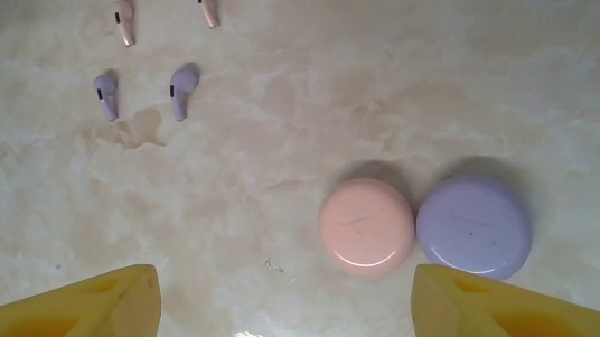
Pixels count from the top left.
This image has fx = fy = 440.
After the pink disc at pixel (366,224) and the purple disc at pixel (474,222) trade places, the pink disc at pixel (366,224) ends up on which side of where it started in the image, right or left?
Right
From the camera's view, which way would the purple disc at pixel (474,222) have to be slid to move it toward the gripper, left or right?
Left
